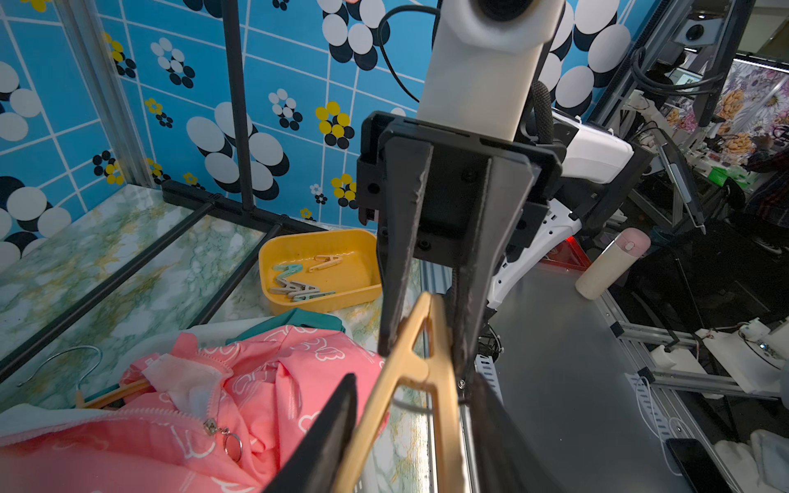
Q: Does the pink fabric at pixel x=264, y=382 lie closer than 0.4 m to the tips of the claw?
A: yes
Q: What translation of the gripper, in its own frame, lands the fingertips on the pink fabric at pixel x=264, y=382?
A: left 0.137 m, down 0.151 m and forward 0.112 m
